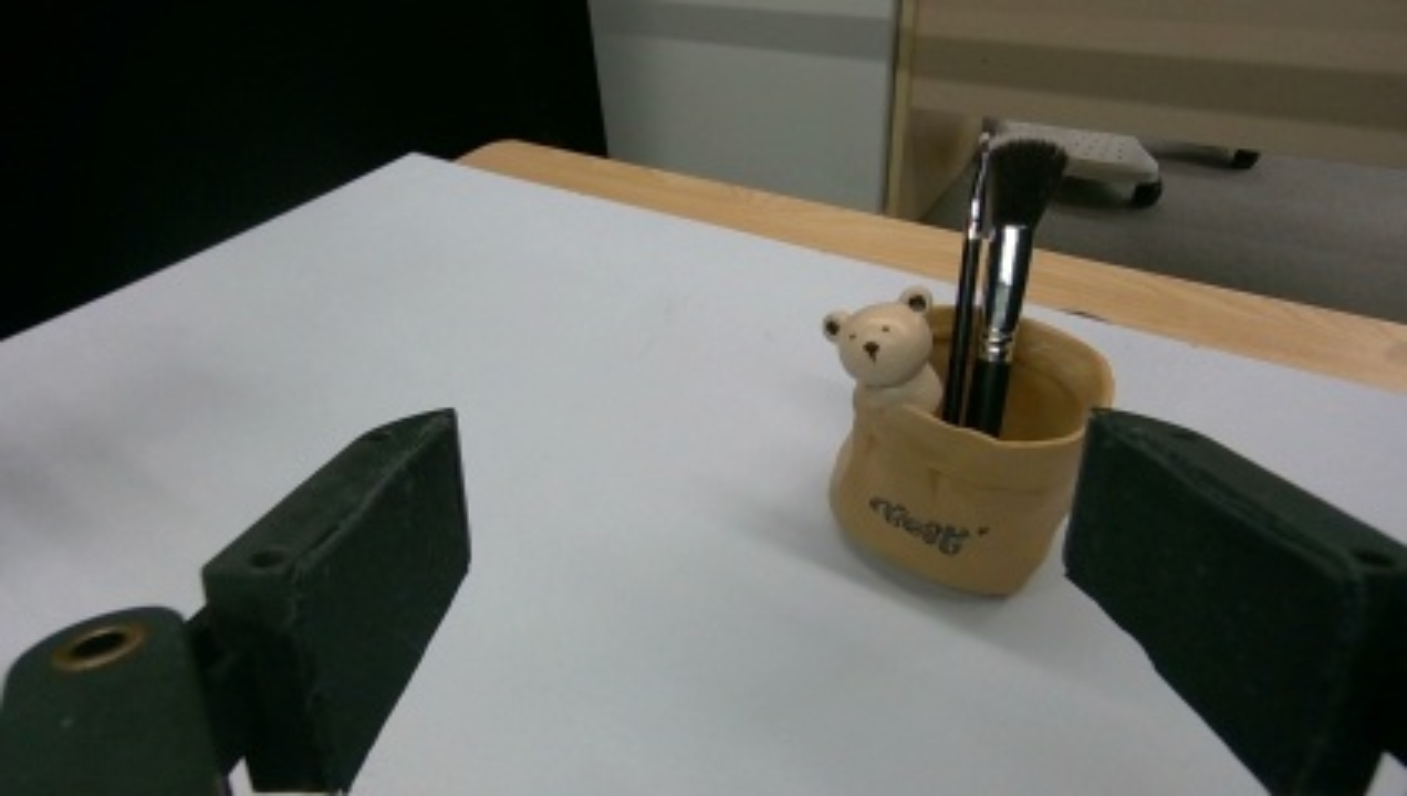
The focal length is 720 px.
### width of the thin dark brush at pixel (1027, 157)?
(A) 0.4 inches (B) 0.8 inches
B

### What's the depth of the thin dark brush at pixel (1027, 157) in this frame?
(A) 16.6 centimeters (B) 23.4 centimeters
B

